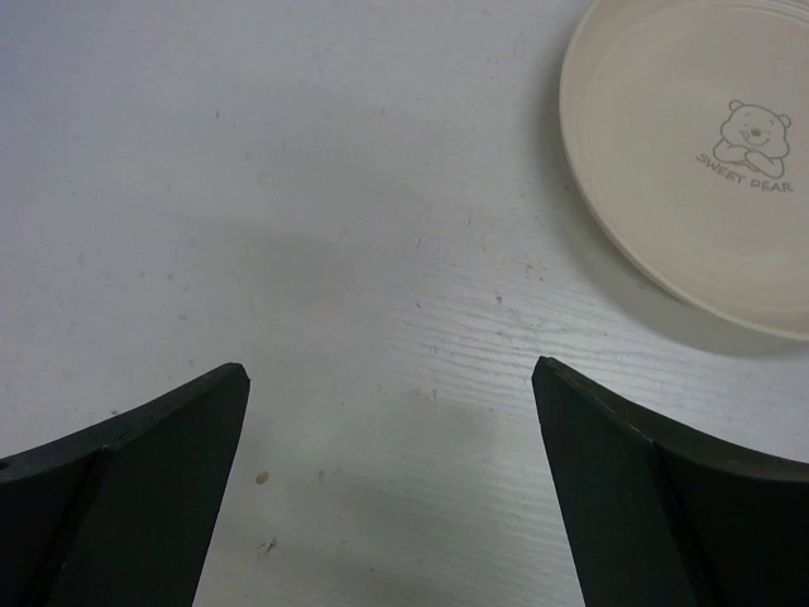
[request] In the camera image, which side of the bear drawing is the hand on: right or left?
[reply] Left.
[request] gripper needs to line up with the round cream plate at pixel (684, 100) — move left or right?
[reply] Right.
